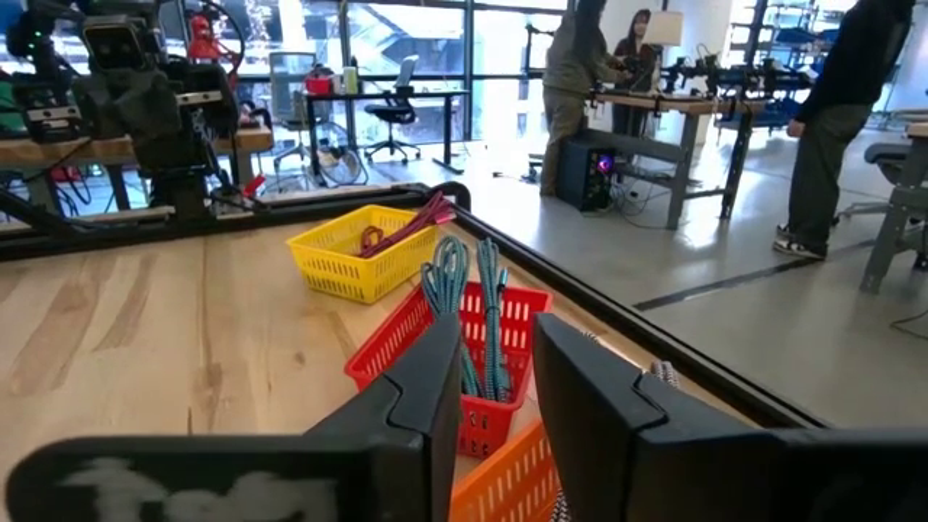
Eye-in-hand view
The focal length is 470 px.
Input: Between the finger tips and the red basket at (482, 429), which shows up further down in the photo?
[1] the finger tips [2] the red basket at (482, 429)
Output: [2]
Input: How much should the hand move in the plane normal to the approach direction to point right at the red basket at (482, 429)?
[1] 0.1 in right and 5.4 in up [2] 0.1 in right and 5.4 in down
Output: [2]
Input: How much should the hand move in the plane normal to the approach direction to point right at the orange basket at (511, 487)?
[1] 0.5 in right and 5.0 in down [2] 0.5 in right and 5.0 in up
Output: [1]
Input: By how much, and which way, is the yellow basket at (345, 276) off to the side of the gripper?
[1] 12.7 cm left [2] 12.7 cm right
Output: [1]
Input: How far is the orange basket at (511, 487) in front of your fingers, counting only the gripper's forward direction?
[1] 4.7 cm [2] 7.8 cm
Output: [2]
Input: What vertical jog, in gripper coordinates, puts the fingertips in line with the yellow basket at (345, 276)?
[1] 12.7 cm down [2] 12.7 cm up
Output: [1]
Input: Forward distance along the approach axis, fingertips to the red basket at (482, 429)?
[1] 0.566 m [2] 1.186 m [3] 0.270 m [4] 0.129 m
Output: [4]
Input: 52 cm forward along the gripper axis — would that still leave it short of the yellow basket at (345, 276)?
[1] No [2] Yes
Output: [1]
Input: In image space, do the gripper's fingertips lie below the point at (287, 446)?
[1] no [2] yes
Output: [1]
